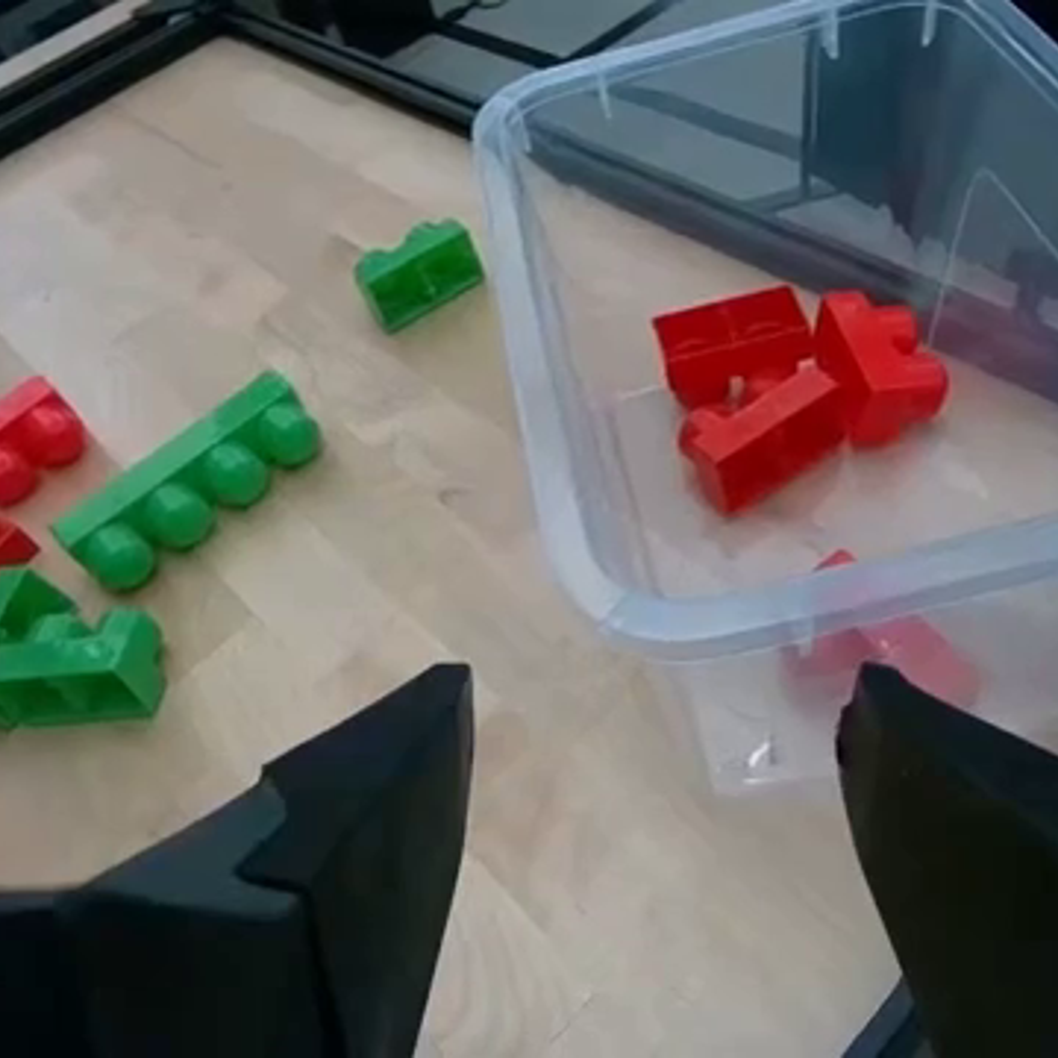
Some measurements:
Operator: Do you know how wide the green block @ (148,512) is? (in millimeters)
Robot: 40
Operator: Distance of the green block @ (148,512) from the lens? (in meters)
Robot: 0.429
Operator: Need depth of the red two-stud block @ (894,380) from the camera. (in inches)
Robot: 14.8
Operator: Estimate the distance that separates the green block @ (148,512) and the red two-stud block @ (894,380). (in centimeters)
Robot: 32.9
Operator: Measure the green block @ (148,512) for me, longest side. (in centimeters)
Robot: 11.8
